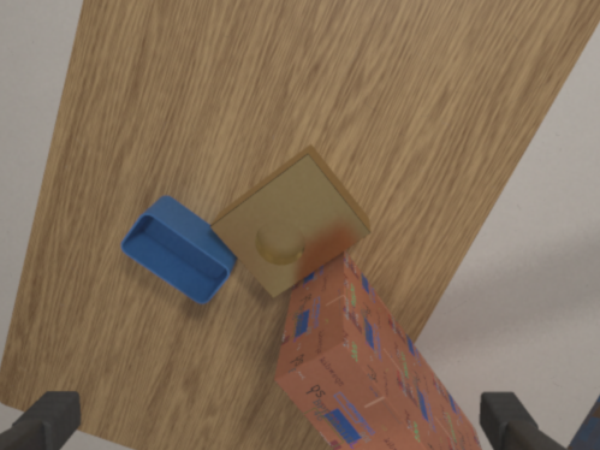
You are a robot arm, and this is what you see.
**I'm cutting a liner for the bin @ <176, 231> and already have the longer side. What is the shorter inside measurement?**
1.5 inches

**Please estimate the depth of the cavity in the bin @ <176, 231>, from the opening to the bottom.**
1.5 inches

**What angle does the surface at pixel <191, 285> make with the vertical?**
0°

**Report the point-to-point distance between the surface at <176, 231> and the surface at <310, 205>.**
4.1 inches

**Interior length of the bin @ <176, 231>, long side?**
3.1 inches

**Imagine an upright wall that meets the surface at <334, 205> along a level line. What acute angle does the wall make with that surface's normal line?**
0°

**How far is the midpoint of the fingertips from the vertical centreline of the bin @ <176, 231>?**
5.3 inches

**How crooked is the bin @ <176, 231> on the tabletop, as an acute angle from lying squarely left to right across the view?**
38°

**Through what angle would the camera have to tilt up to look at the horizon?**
67°

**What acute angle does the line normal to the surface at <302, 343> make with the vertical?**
90°

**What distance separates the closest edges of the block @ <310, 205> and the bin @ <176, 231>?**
0.3 inches

